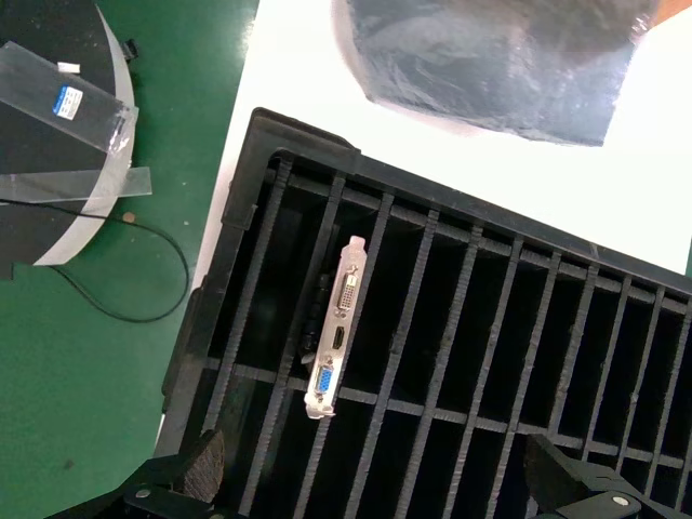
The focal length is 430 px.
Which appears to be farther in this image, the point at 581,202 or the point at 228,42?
the point at 228,42

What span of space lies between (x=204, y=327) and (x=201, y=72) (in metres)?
0.95

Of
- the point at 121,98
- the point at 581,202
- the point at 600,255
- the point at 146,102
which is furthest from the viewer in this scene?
the point at 146,102

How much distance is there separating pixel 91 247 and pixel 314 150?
0.92 meters

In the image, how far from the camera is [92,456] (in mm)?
1009

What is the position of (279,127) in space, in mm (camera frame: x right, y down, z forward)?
(-43, -85, 267)

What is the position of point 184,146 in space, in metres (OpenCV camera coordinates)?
(-0.398, -0.282, 1.026)

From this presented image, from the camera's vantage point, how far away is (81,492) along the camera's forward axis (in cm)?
100.6

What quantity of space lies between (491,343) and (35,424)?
1104 mm

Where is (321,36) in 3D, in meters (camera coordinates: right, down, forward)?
(-0.027, -0.228, 0.424)

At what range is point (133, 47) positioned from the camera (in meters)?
0.96

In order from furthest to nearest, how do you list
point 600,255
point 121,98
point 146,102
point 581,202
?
1. point 146,102
2. point 121,98
3. point 581,202
4. point 600,255

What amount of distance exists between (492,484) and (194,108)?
100.9cm

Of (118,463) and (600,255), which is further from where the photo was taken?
(118,463)

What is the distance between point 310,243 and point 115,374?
3.067 ft

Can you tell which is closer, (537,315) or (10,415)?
(537,315)

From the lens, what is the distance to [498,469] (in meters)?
0.36

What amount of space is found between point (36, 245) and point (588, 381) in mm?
874

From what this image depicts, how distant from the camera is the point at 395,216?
1.018 ft

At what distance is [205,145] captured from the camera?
1038mm

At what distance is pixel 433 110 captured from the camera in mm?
452

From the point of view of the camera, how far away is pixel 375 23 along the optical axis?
437 millimetres

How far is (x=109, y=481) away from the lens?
1021mm
